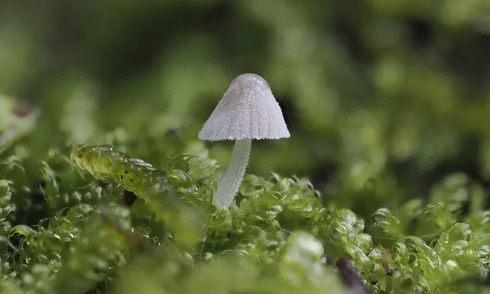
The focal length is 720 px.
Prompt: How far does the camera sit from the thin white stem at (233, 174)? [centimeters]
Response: 6 cm

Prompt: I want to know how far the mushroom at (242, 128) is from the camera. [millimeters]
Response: 52 mm

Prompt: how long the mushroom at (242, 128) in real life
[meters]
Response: 0.01 m

